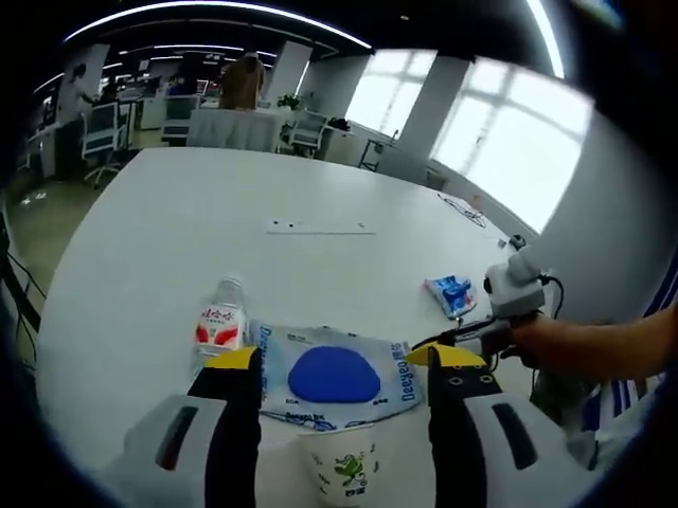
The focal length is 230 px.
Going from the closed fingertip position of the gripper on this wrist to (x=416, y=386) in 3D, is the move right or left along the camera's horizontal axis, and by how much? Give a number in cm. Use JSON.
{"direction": "right", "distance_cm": 9.3}

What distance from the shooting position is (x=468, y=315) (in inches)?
17.12

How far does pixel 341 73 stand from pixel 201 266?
218.87 inches

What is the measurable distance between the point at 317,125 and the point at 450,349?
11.272 feet

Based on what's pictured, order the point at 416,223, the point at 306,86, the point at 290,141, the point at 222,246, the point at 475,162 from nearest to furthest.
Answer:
the point at 222,246, the point at 416,223, the point at 475,162, the point at 290,141, the point at 306,86

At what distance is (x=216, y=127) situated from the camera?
30.26 inches

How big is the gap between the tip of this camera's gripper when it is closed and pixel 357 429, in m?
0.102

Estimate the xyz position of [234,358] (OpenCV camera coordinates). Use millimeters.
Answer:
(-49, 47, 82)

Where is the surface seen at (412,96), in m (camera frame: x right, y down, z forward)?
(1.045, -2.404, 2.741)

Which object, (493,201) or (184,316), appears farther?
(493,201)

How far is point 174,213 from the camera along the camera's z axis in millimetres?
354

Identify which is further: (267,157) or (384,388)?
(267,157)

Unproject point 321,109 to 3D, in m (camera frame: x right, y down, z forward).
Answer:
(-0.586, -3.506, 4.686)

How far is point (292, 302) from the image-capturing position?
31.1 cm

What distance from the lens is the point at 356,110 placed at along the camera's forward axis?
12.461 ft

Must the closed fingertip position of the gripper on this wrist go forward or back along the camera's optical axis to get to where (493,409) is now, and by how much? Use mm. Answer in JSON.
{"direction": "back", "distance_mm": 75}

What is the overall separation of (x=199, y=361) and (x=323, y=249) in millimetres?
322

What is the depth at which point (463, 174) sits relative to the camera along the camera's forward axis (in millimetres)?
2318

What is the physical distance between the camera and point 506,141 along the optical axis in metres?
1.779

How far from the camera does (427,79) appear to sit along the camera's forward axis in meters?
2.405

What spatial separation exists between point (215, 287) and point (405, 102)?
3.732 m

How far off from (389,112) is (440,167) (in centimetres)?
147.9

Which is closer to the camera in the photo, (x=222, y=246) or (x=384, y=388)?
(x=384, y=388)

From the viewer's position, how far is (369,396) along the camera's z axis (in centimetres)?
22.1

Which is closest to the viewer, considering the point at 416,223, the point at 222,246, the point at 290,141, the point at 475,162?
the point at 222,246

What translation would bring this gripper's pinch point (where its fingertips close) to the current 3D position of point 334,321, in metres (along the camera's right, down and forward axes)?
(-0.013, 0.050, 0.187)

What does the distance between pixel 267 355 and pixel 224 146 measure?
0.982m
